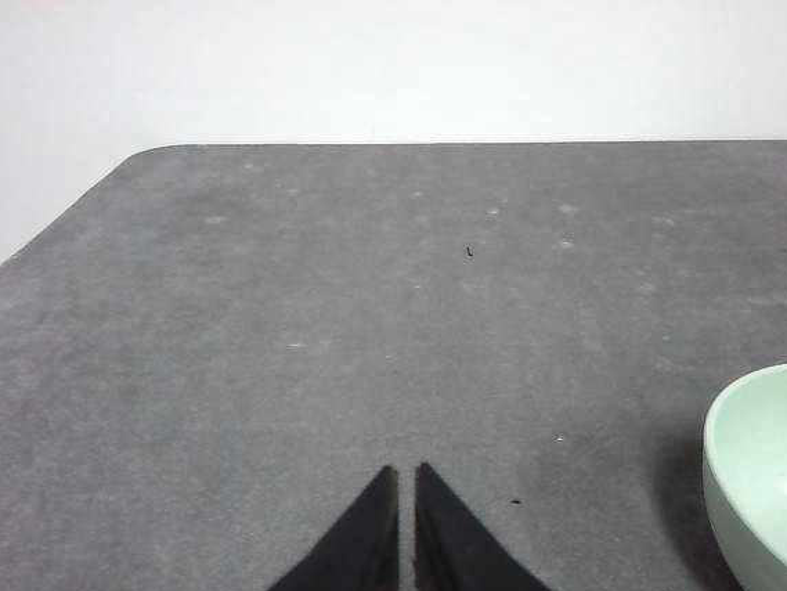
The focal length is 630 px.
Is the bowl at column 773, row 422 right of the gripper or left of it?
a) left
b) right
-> b
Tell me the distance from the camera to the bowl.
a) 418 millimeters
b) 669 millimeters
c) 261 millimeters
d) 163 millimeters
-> c
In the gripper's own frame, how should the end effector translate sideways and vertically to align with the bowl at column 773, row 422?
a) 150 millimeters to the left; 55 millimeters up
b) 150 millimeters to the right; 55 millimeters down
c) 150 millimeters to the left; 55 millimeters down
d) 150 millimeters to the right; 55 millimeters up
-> b
